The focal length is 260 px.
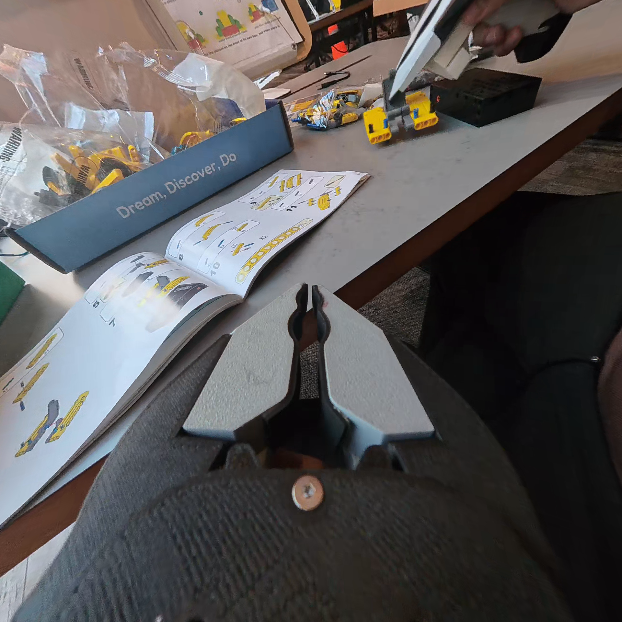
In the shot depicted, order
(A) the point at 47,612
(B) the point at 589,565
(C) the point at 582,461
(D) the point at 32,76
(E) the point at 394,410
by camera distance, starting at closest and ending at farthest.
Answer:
(A) the point at 47,612 < (E) the point at 394,410 < (B) the point at 589,565 < (C) the point at 582,461 < (D) the point at 32,76

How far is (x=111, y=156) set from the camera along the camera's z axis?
0.299 meters

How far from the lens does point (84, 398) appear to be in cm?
15.9

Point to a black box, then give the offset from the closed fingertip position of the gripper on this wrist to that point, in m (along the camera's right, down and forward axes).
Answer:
(484,94), offset (0.169, -0.196, 0.101)

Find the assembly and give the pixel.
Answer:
[400, 118]

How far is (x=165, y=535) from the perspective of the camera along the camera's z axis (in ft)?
0.146

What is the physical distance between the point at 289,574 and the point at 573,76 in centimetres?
48.7

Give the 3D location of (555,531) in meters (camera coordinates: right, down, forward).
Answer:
(0.136, 0.123, 0.145)

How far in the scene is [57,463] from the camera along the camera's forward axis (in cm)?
13.8

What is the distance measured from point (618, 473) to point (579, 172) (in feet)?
5.418

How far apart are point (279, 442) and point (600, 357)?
0.260 metres

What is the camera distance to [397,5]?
27.52 inches

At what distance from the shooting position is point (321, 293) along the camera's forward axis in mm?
123

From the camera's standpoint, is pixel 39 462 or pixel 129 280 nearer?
pixel 39 462

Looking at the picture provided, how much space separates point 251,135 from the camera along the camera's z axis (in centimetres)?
32.1

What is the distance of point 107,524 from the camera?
49 mm

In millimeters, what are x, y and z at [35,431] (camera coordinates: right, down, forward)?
(-164, 72, 156)

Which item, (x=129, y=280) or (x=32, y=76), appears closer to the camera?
(x=129, y=280)

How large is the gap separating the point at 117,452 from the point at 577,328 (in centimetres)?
31.8
